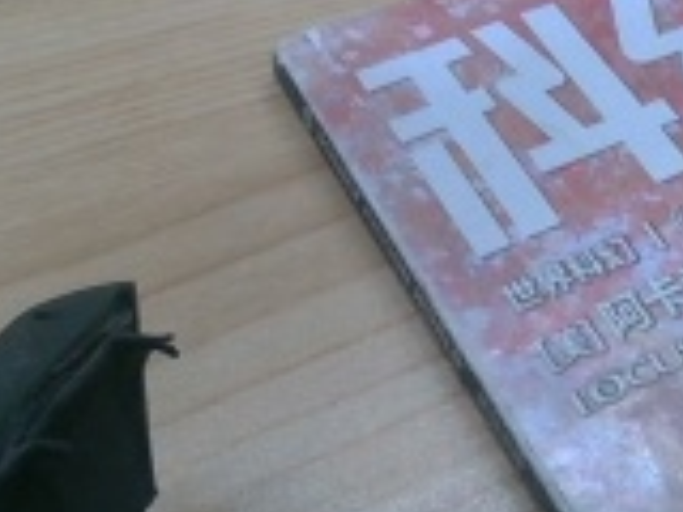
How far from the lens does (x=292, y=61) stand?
0.512 feet

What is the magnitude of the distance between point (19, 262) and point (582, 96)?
92mm

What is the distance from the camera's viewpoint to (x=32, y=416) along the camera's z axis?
0.243 feet

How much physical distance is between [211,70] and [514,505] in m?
0.090

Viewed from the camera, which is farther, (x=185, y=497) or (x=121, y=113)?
(x=121, y=113)

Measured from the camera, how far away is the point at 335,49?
0.516 ft

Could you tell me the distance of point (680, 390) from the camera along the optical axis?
124 mm

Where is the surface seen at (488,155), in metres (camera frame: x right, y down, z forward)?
(0.023, -0.016, 0.145)

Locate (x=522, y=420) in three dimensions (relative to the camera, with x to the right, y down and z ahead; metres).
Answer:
(0.024, 0.022, 0.121)

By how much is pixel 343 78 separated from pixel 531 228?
0.041 m

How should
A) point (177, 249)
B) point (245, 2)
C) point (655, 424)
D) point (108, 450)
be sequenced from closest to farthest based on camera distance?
1. point (108, 450)
2. point (655, 424)
3. point (177, 249)
4. point (245, 2)

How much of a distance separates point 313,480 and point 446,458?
18 millimetres

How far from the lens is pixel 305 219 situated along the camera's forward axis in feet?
0.481

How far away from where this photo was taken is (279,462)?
0.409ft

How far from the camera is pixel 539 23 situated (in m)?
0.161

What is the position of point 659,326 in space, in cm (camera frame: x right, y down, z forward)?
(4.5, 1.0, 12.9)

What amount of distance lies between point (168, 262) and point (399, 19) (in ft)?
0.192

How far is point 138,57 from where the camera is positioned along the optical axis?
6.49 inches

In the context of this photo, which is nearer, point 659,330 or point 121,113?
point 659,330

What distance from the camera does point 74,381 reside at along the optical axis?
0.079 m

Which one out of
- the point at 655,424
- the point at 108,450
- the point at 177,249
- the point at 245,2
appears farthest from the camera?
the point at 245,2

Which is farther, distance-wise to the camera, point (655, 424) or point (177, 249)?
point (177, 249)

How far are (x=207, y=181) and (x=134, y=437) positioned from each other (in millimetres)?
67
